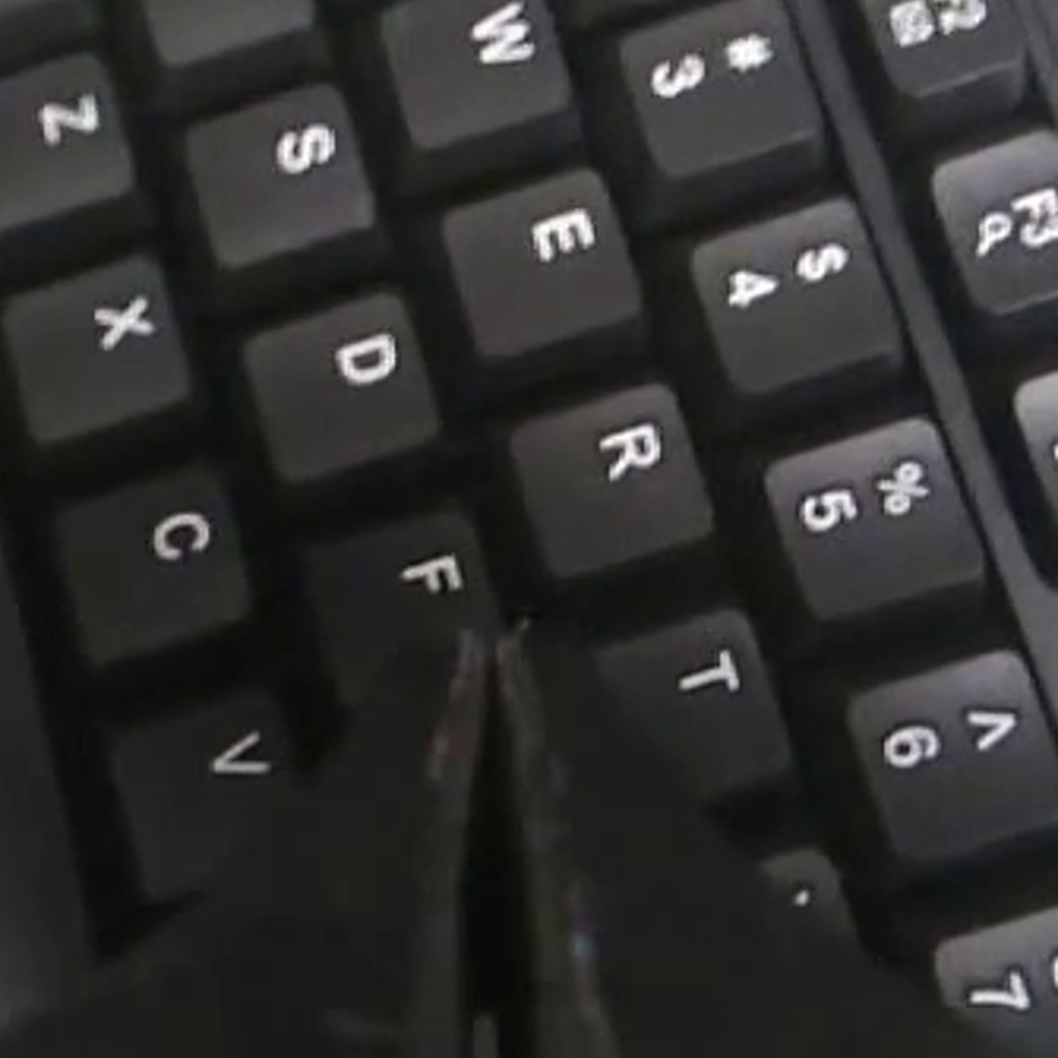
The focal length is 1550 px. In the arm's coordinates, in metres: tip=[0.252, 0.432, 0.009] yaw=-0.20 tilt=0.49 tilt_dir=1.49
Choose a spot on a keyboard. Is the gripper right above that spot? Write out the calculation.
Keyboard: pixel (292, 168)
Going straight down, the gripper lands at: (491, 821)
Offset right in the picture ~ -0.018 m
Offset up in the picture ~ 0.053 m
Picture right, in the arm's axes = (cos(yaw), sin(yaw)) = (cos(-0.20), sin(-0.20)) = (0.980, -0.199)
Picture up, in the arm's axes = (-sin(yaw), cos(yaw)) = (0.199, 0.980)
Move = offset right * picture right + offset up * picture up = -0.018 * (0.980, -0.199) + 0.053 * (0.199, 0.980) = (-0.007, 0.056) m
Target = tip + move = (0.252, 0.432) + (-0.007, 0.056) = (0.245, 0.488) m
Length of the move = sqrt((-0.007)**2 + 0.056**2) = 0.056 m
Lined up (within 0.02 m)? 0.056 >= 0.02, so no
